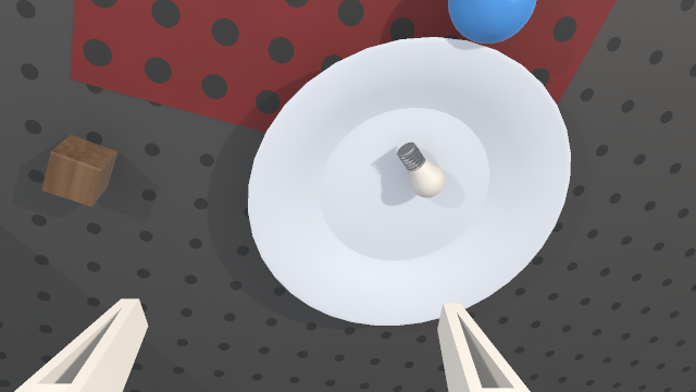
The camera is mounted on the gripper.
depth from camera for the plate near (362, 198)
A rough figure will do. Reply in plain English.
The plate near (362, 198) sits about 11 inches away.
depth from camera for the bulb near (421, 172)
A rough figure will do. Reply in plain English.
The bulb near (421, 172) sits about 10 inches away.
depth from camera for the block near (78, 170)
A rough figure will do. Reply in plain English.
The block near (78, 170) sits about 9 inches away.
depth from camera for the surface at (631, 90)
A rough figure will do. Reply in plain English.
The surface at (631, 90) sits about 10 inches away.
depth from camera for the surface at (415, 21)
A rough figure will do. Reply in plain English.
The surface at (415, 21) sits about 9 inches away.
